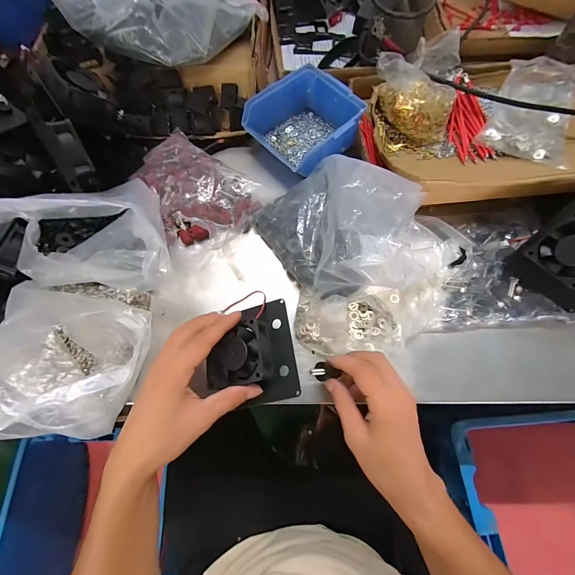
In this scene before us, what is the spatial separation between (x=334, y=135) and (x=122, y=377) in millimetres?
377

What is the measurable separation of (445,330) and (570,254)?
142 millimetres

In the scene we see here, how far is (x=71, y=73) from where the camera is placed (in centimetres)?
34.8

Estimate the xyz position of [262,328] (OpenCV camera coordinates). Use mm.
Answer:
(-26, 42, 298)

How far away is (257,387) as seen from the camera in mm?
277

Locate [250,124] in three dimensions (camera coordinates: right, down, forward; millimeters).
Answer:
(-54, -237, 423)

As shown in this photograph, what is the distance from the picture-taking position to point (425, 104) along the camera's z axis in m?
0.394

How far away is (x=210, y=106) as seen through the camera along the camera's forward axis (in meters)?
0.429

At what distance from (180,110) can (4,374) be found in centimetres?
39.8

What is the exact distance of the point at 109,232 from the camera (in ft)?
1.118

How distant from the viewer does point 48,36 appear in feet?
1.378

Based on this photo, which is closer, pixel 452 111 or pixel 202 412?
pixel 202 412

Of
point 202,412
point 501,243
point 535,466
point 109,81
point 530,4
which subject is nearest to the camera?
point 202,412

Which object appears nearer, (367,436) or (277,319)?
(367,436)

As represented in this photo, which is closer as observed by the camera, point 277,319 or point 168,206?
point 277,319

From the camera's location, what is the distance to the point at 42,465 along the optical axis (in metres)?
0.784

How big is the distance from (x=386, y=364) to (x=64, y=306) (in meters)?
0.341

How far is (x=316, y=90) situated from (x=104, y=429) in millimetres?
515

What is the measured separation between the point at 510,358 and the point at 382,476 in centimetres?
21.4

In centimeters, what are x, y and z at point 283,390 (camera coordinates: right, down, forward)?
(-0.4, 9.8, 27.5)

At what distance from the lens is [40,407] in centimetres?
25.2

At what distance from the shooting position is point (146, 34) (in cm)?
38.9

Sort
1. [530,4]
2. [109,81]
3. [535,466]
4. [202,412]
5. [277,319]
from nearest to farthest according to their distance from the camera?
[202,412]
[277,319]
[109,81]
[530,4]
[535,466]
